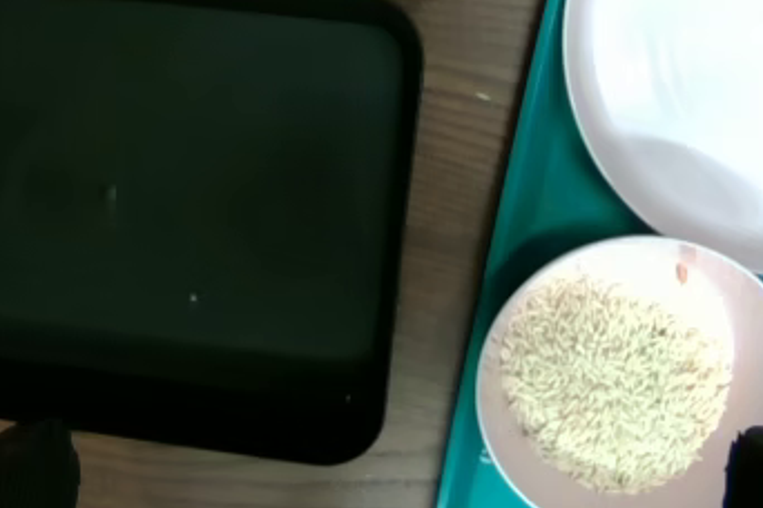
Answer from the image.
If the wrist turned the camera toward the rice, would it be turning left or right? right
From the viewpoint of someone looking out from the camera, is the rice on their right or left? right
